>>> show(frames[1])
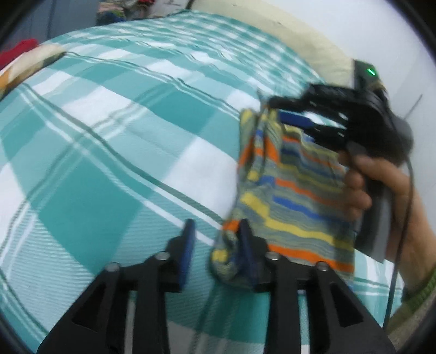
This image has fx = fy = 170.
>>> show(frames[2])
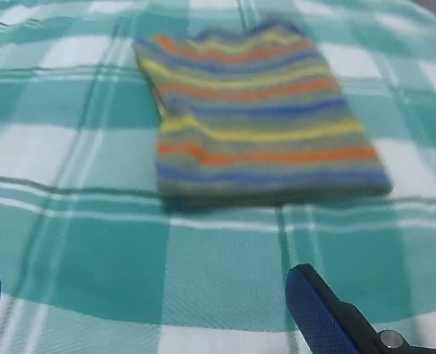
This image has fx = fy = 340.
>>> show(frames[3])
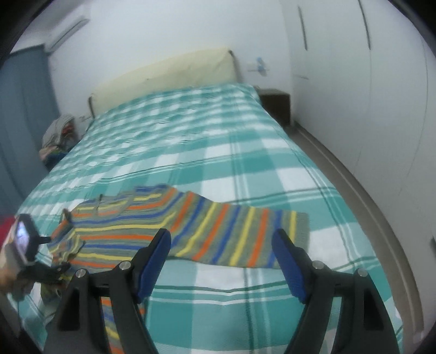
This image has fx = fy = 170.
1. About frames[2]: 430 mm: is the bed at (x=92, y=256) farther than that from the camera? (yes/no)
No.
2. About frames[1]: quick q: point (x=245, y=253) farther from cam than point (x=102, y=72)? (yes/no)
No.
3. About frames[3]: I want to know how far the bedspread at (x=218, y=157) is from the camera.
482 mm.
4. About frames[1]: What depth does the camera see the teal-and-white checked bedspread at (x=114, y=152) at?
135 mm.
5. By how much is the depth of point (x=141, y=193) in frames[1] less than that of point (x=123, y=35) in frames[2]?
297 mm.
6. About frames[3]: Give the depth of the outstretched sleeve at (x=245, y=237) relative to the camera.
280 mm.
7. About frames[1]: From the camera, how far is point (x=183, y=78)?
251 mm.
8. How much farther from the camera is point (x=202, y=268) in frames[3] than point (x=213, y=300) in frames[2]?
53 mm.
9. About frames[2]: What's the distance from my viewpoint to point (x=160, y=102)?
307 mm.
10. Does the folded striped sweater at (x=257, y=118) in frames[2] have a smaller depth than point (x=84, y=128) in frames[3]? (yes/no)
Yes.
